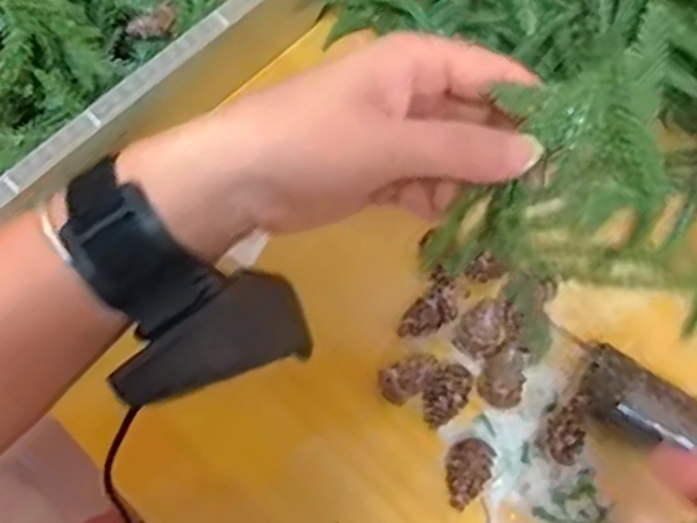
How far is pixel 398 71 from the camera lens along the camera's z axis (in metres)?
0.273

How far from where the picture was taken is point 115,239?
276 mm

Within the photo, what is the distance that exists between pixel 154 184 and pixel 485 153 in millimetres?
113

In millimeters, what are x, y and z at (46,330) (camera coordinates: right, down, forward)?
(-119, 27, 313)

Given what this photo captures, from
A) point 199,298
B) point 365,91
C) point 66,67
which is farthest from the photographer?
point 66,67

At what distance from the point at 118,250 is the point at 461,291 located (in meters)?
0.227

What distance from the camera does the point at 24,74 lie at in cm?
39.1

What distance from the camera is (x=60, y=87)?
0.412 meters

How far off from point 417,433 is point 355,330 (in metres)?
0.065

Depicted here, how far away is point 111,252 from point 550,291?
263 millimetres

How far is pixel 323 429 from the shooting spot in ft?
1.405

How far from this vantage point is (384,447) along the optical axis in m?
0.425

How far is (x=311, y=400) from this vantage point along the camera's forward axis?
0.432 meters

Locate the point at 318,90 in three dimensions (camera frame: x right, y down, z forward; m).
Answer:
(-0.010, -0.057, 0.264)

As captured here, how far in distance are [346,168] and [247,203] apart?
1.51 inches

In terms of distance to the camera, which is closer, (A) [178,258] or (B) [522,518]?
(A) [178,258]

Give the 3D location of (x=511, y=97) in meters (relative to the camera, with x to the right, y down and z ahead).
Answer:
(0.055, -0.056, 0.272)

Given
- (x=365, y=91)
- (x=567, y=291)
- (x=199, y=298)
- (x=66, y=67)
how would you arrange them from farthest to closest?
(x=567, y=291), (x=66, y=67), (x=199, y=298), (x=365, y=91)

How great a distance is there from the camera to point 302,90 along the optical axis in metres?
0.265

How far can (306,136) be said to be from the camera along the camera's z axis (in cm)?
26.5

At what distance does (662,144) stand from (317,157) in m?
0.318

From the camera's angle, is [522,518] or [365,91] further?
[522,518]

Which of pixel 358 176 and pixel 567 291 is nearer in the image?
pixel 358 176
